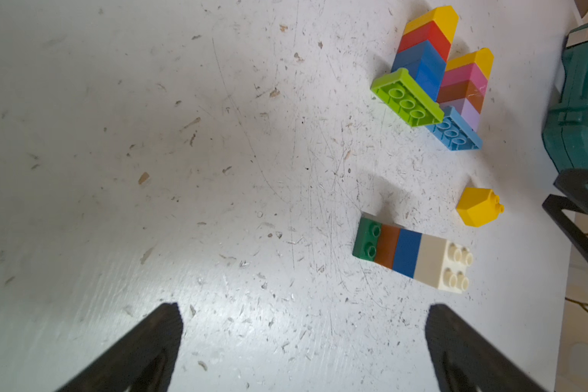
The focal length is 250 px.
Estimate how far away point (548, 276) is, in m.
0.458
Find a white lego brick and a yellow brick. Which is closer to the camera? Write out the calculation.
White lego brick: pixel (443, 258), depth ≈ 16.9 cm
Yellow brick: pixel (481, 58), depth ≈ 25.8 cm
Comparison: 16.9 < 25.8
Closer: white lego brick
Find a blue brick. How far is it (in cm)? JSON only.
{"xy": [453, 131], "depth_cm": 25.7}
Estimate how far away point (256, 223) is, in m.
0.170
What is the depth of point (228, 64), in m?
0.158
